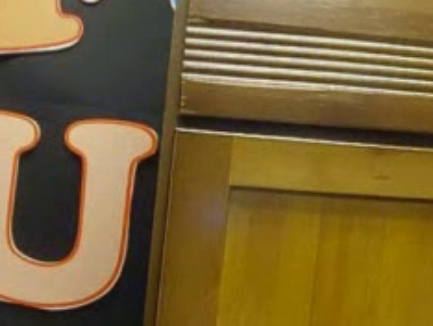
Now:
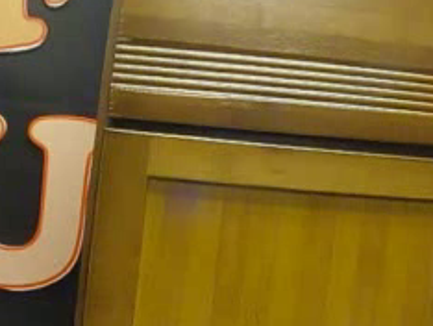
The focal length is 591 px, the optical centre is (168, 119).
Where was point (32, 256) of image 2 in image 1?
[70, 272]
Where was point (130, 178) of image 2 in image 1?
[208, 188]
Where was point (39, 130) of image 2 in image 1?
[77, 136]
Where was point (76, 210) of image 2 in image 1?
[120, 222]
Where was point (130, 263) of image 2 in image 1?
[209, 287]
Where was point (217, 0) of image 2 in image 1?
out of view
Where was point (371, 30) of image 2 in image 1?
out of view
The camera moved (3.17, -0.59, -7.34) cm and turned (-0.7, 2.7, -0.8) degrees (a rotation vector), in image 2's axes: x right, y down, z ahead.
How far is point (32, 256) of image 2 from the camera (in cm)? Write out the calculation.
Match in image 1: (70, 272)
Lens distortion: too large to triangulate
Depth by eye: about 85.3 cm
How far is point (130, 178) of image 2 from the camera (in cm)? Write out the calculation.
Match in image 1: (208, 188)
Lens distortion: too large to triangulate
Depth by eye: about 39.1 cm
